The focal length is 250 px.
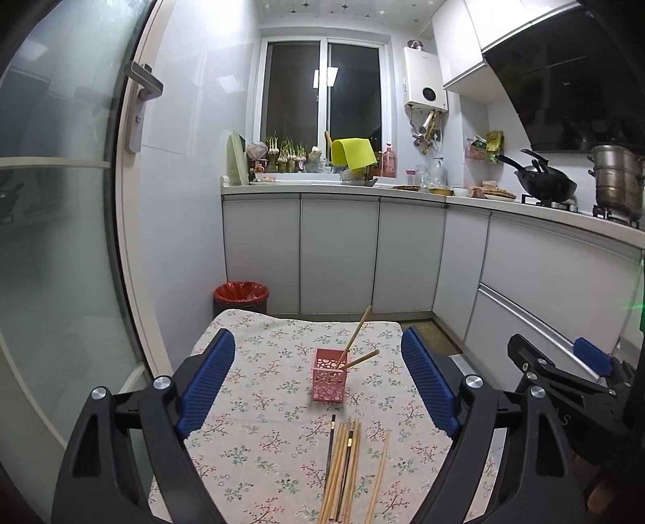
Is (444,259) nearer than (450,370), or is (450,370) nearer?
(450,370)

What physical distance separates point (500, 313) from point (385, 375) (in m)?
0.60

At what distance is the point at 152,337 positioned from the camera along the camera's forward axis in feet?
1.28

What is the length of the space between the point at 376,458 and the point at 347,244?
102.0 cm

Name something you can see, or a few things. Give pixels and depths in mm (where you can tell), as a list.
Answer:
- pink perforated holder (328, 381): 467 mm
- floral tablecloth (262, 362): 594 mm
- glass door (60, 242)
- red-lined bin (241, 294)

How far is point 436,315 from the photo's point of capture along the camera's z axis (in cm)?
137.0

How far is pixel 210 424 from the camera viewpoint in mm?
385

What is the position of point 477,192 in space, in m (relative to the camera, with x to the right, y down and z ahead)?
(1.012, -0.478, 1.305)

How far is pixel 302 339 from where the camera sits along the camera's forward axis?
708 mm

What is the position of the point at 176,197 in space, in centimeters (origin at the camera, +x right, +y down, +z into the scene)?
(-46.3, -22.7, 69.4)

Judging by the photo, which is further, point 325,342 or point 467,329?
point 467,329

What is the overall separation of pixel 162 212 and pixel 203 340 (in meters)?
0.39

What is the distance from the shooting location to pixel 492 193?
110.3 centimetres

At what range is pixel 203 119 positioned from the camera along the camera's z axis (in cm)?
80.0

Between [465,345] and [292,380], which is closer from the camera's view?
[292,380]

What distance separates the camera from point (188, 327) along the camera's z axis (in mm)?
782

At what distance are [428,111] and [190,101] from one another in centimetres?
161.7

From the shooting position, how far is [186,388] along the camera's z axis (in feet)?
0.25
